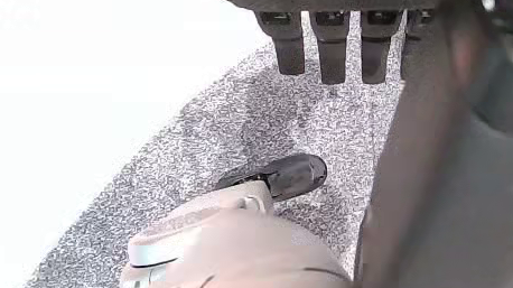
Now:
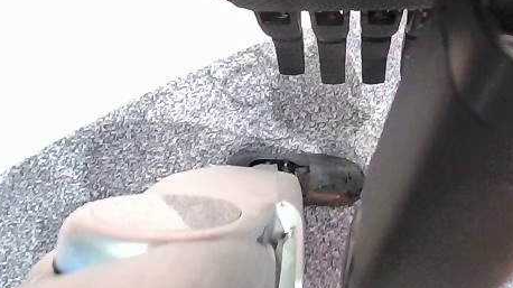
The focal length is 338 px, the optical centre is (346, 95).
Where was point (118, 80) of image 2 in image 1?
[95, 158]
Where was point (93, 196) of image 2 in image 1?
[107, 256]
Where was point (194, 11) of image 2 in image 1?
[141, 81]
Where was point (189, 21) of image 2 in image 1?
[139, 91]
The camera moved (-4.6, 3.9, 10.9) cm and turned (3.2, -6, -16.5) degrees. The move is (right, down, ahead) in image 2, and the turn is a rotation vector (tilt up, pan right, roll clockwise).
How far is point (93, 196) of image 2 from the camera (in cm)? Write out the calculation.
Match in image 1: (107, 256)
Lens distortion: small
With the camera's turn undone = (107, 256) rotated by (-3.2, 6, 16.5) degrees = (116, 200)
Shift in x = 116 - 93 = 23 px
Pixels from centre = 116 - 346 = -230 px
Depth = (focal length * move right - pixels from centre * move ahead) / shift = (338 * (-4.6) - (-230) * 10.9) / 23 = (-1554.8 - (-2507)) / 23 = 952.2 / 23 = 41.4 cm
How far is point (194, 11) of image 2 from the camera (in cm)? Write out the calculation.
Match in image 1: (141, 81)
Lens distortion: small
With the camera's turn undone = (141, 81) rotated by (-3.2, 6, 16.5) degrees = (196, 50)
Shift in y = 50 - 11 = 39 px
Pixels from centre = 50 - 95 = -45 px
Depth = (focal length * move down - pixels from centre * move ahead) / shift = (338 * 3.9 - (-45) * 10.9) / 39 = (1318.2 - (-490.5)) / 39 = 1808.7 / 39 = 46.4 cm
